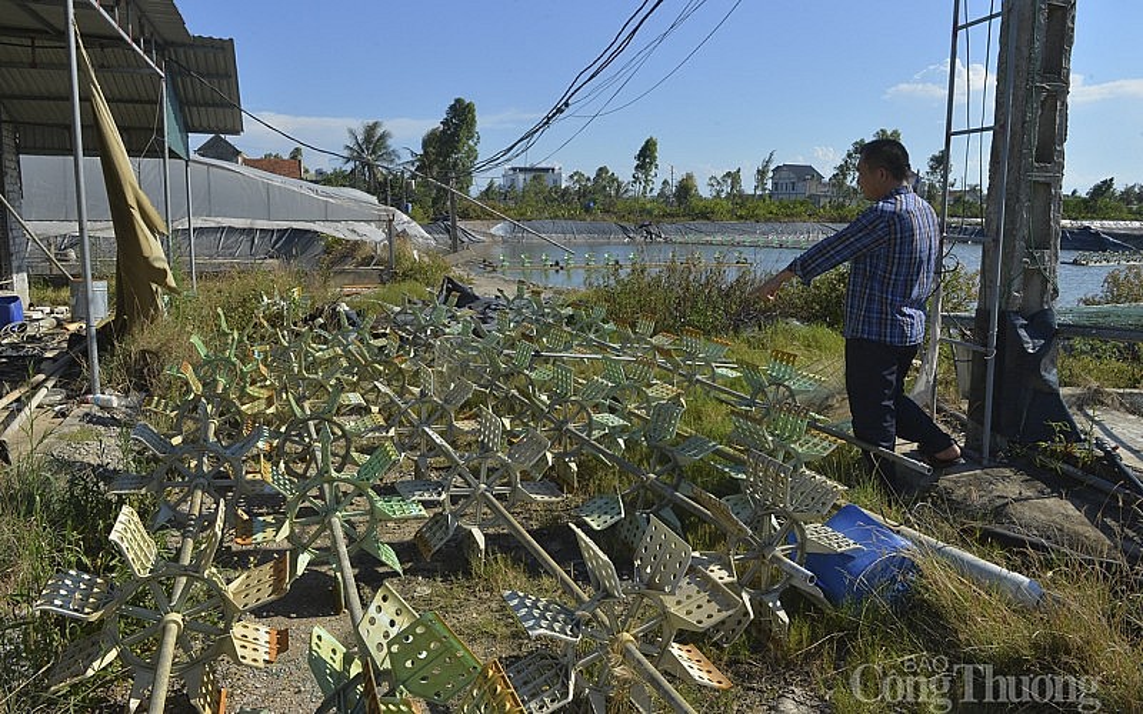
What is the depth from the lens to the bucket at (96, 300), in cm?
698.4
